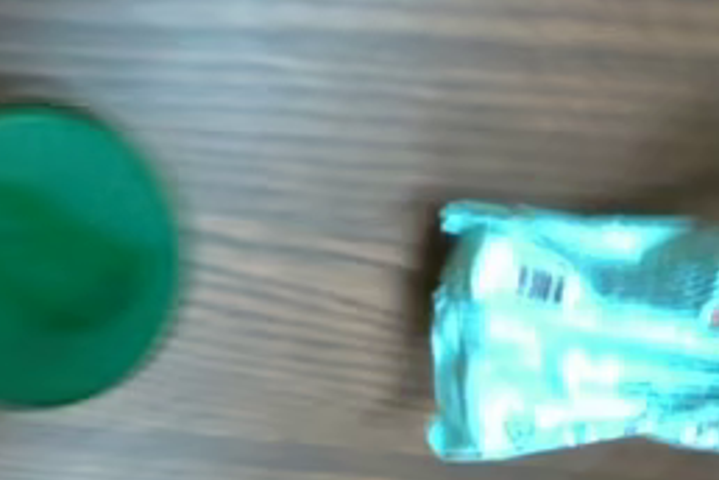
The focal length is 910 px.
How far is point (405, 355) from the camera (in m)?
0.314
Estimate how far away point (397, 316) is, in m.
0.309
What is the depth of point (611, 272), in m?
0.268
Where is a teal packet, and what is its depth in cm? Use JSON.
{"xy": [611, 316], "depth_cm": 26.5}
